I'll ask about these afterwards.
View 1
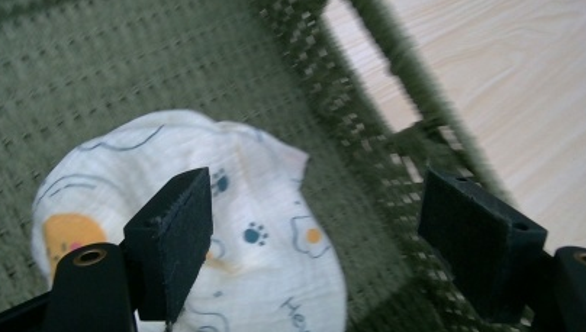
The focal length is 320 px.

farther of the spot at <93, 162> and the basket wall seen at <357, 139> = basket wall seen at <357, 139>
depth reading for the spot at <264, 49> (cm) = 25
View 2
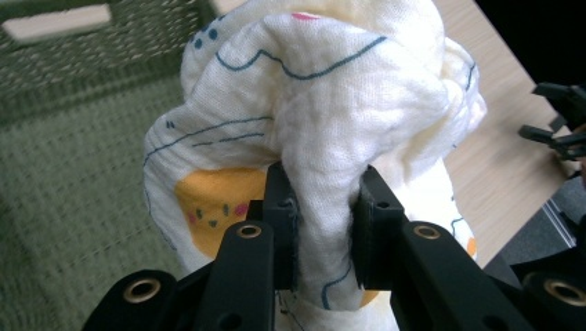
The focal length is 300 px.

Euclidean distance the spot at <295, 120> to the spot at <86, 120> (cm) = 34
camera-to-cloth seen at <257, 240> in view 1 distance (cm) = 20
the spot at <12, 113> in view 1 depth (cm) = 20
